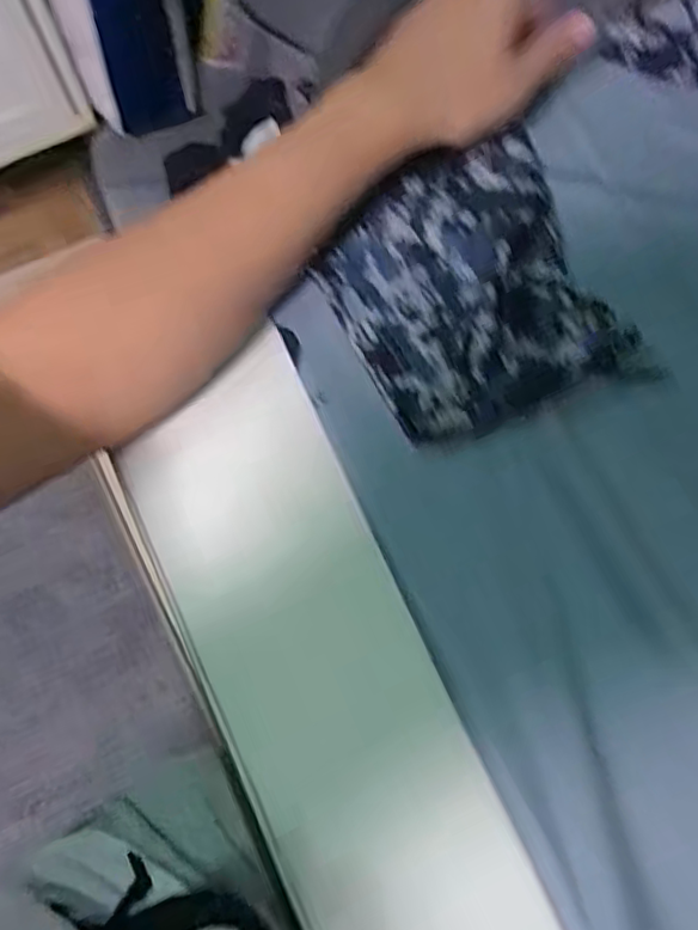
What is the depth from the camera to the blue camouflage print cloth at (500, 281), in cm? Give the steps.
Opposite edges: (405, 166), (539, 408)
True span across the line of sight: about 15.1 cm
Apparent span = sqrt((539 - 405)^2 + (408 - 166)^2) = 277 px
Focal length: about 700 px
Distance from the camera = focal length * true span / apparent span = 700 * 15.1 / 277 = 38.2 cm
